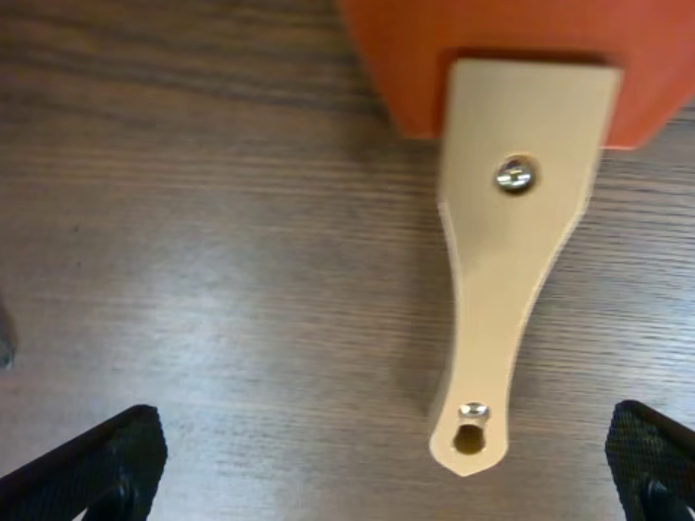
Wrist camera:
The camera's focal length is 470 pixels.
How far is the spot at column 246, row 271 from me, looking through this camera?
around 5.8 inches
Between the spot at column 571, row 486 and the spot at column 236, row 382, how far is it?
around 5.2 inches
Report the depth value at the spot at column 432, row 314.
around 5.7 inches
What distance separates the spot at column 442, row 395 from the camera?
around 5.6 inches
